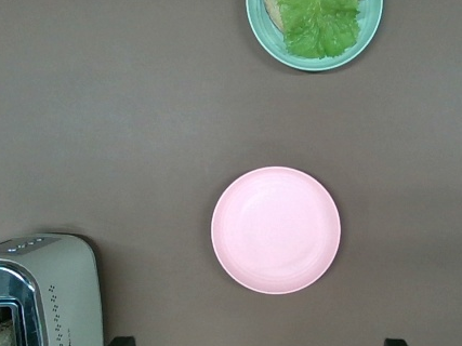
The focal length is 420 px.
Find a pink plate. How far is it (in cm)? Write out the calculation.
Pixel: (276, 220)
Opposite edges: (211, 230), (340, 230)
Apparent size = 340 - 211 = 129 px
Actual size ≈ 20.0 cm
Distance = focal length · actual size / apparent size = 420 · 20.0 / 129 = 65.1 cm
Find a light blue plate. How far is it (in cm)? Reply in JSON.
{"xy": [254, 1], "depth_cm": 61.3}
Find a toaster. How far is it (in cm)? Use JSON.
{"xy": [36, 281], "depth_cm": 51.2}
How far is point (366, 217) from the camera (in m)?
0.671
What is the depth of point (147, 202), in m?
0.661
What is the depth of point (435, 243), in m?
0.678
